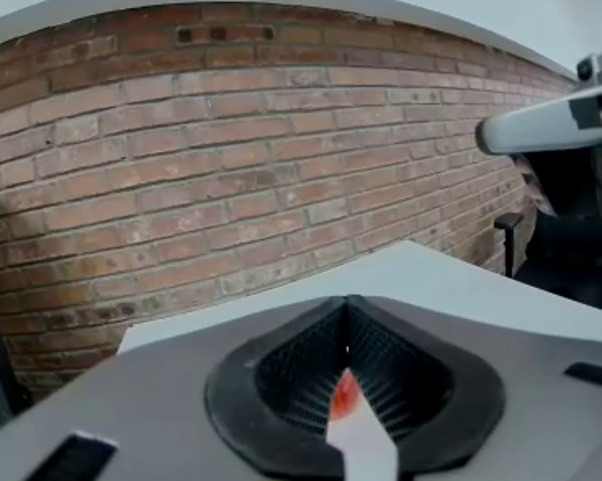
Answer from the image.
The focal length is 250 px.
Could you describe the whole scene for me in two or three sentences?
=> A reddish-brown brick wall curves across the background because of the wide-angle lens, with a pale surface in front of it. In the foreground there is a black, ridged, hollow piece on a grey surface, with a white pointed object with a red patch reaching into it. On the right, part of a white and black mechanical-looking arm is visible, along with what looks like a dark chair with an armrest.
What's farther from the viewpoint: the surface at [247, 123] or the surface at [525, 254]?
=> the surface at [525, 254]
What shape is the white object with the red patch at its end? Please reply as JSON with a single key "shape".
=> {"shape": "tapered to a point"}
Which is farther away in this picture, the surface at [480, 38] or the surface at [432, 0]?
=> the surface at [480, 38]
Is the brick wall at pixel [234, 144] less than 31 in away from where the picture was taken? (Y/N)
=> Y
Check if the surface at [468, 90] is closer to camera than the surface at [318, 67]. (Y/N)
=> N
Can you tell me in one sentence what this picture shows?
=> A close view of a grey surface with a black, ridged, angular hollow piece and a white pointed object with a red patch near its tip, in front of a brick wall.
